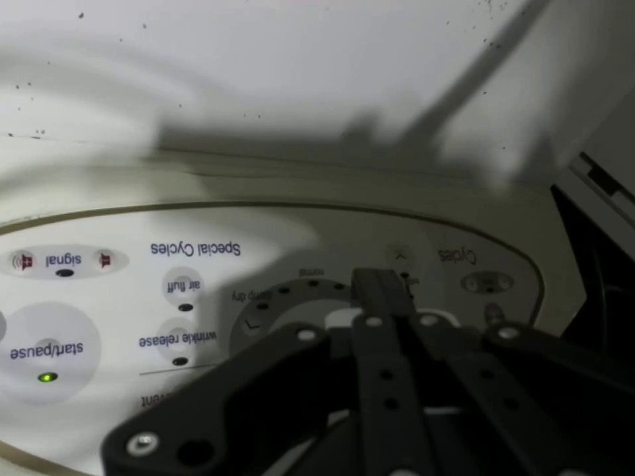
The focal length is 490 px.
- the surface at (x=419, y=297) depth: 10.9 in
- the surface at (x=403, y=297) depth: 5.7 in
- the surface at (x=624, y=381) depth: 4.1 in
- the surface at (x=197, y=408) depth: 3.6 in
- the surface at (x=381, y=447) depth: 3.0 in
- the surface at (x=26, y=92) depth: 7.3 in
